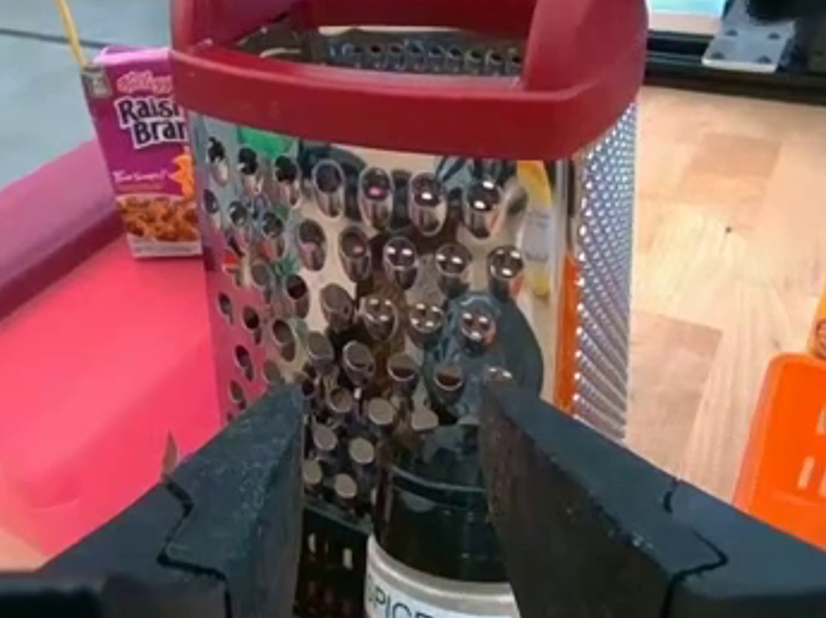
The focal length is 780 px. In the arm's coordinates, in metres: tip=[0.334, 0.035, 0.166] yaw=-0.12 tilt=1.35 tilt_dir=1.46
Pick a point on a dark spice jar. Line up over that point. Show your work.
Dark spice jar: pixel (441, 614)
Where the gripper would land: below the picture
Offset right in the picture ~ 0.013 m
Offset up in the picture ~ 0.021 m
Picture right, in the arm's axes = (cos(yaw), sin(yaw)) = (cos(-0.12), sin(-0.12)) = (0.993, -0.120)
Picture up, in the arm's axes = (-sin(yaw), cos(yaw)) = (0.120, 0.993)
Move = offset right * picture right + offset up * picture up = 0.013 * (0.993, -0.120) + 0.021 * (0.120, 0.993) = (0.015, 0.019) m
Goal = tip + move = (0.334, 0.035) + (0.015, 0.019) = (0.349, 0.054) m
Distance to move = sqrt(0.015**2 + 0.019**2) = 0.024 m
Lined up already (within 0.02 m)? 0.024 >= 0.02, so no
